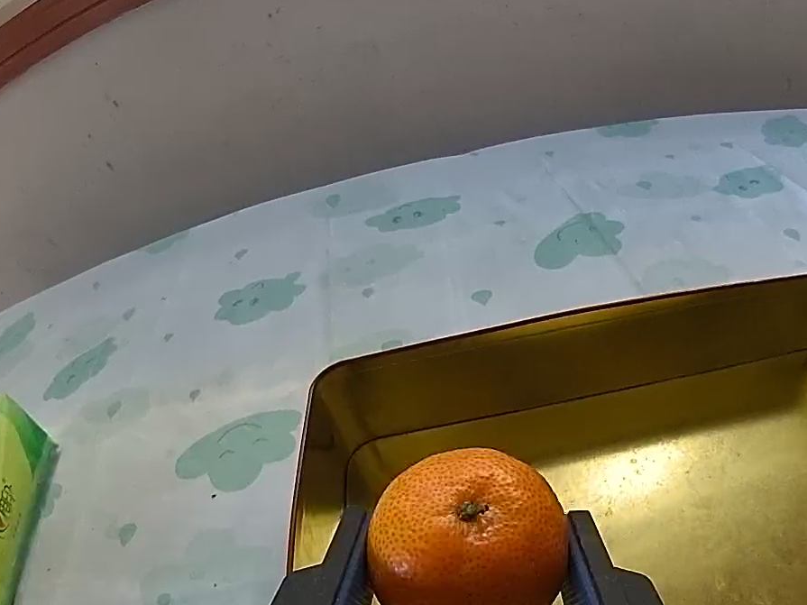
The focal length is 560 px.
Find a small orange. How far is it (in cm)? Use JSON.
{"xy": [470, 531], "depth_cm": 9.6}
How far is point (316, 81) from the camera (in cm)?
47.9
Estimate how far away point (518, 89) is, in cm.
51.2
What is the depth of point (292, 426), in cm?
25.7
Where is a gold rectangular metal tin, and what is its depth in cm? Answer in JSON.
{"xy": [765, 445], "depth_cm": 20.5}
